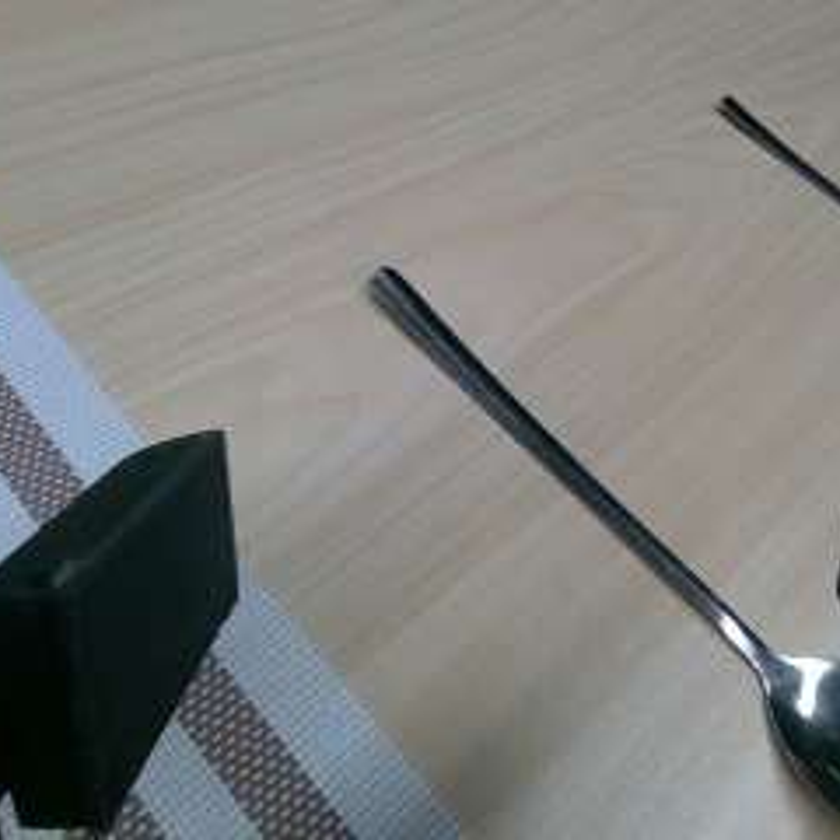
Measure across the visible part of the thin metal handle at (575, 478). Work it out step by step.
Real span ≈ 13.3 cm
Endpoints: (374, 276), (766, 671)
Span in pixels = √((766 − 374)² + (671 − 276)²) = 556 px
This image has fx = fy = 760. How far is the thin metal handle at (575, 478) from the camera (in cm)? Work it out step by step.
Distance from the camera = focal length × real span ÷ span in pixels = 760 × 13.3 ÷ 556 = 18.2 cm
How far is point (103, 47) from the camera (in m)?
0.235
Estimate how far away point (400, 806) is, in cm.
13.4
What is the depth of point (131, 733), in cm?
7.1
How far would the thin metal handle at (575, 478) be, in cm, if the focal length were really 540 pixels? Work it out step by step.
Distance from the camera = focal length × real span ÷ span in pixels = 540 × 13.3 ÷ 556 = 12.9 cm
